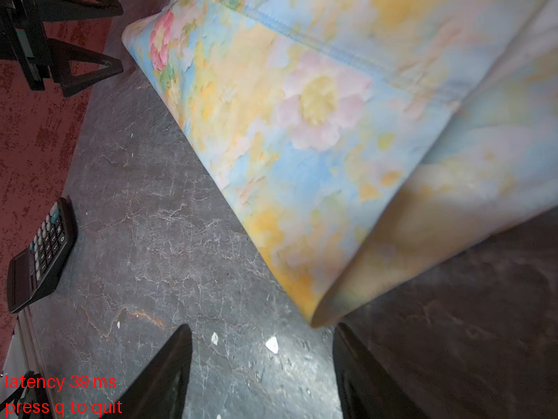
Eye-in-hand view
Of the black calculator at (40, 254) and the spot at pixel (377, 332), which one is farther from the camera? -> the black calculator at (40, 254)
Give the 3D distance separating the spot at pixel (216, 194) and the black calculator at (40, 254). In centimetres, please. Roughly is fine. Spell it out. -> thirty-eight centimetres
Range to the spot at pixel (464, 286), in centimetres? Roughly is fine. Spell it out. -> ten centimetres
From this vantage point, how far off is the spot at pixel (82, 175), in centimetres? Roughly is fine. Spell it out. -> thirty-seven centimetres
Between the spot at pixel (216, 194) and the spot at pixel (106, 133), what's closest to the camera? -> the spot at pixel (216, 194)
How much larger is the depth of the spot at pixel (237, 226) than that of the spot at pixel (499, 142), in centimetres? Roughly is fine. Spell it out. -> eight centimetres
